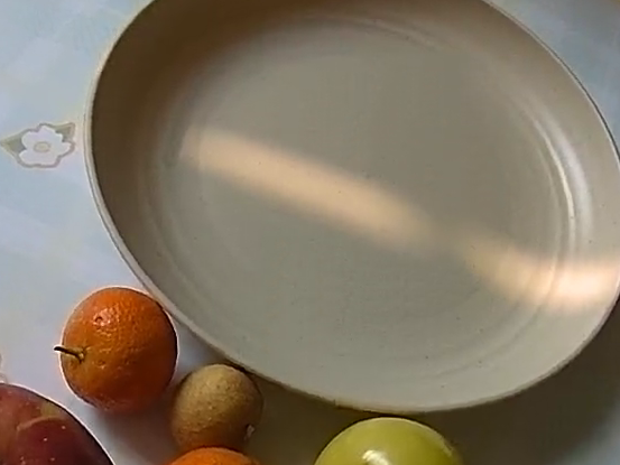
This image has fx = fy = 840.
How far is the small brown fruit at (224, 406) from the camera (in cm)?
21.2
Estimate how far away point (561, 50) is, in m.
0.324
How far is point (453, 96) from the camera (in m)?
0.291
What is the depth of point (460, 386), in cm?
23.8
